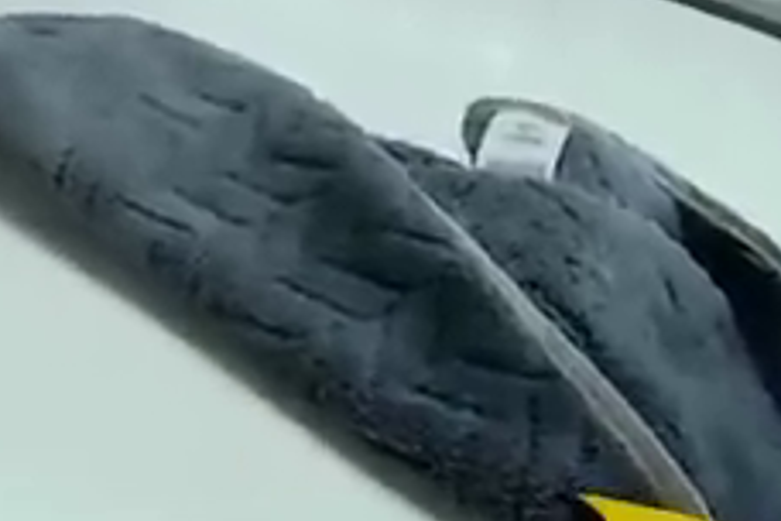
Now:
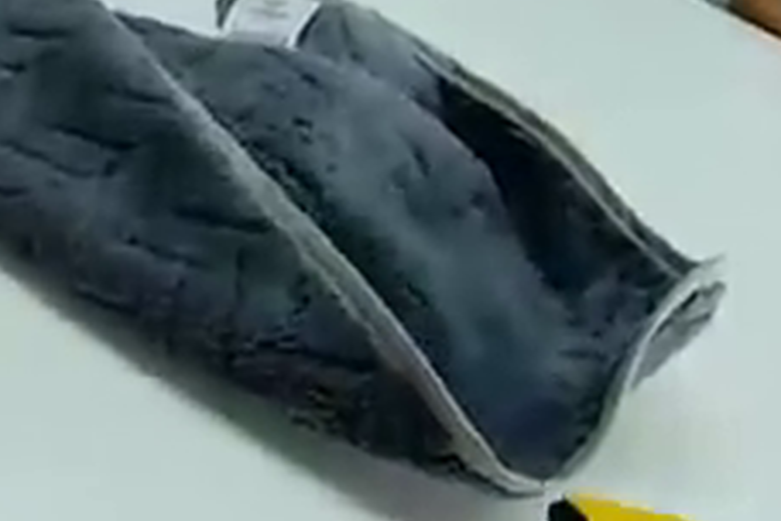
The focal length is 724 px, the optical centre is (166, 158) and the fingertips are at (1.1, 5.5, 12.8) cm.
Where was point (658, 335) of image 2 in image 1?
out of view
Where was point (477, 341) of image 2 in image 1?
[724, 474]
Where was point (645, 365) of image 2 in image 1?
out of view
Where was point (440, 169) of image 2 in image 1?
[686, 299]
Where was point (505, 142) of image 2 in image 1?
[739, 266]
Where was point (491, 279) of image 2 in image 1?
[731, 409]
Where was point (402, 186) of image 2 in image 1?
[657, 320]
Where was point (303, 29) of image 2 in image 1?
[558, 157]
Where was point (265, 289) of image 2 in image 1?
[558, 440]
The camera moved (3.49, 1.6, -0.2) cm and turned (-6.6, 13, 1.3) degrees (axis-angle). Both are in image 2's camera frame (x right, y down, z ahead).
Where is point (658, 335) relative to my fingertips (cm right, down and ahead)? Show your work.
Same point in image 1: out of view, so can't triangulate
Estimated depth ≈ 15.4 cm
Right of the camera ≈ 12.9 cm
Down from the camera ≈ 4.6 cm
From the fingertips = (right, down, depth) − fingertips = (12.9, 4.6, 15.4) − (1.1, 5.5, 12.8) = (11.8, -0.9, 2.6) cm
If I closed now, would that point be between the fingertips? no
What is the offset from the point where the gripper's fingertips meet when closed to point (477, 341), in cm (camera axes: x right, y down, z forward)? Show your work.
Same point in image 1: (724, 474)
Lens distortion: too large to triangulate
Estimated depth ≈ 19.6 cm
Right of the camera ≈ 9.2 cm
Down from the camera ≈ 5.4 cm
From the fingertips = (right, down, depth) − fingertips = (9.2, 5.4, 19.6) − (1.1, 5.5, 12.8) = (8.1, -0.1, 6.8) cm
If I closed now, would that point be between the fingertips? no
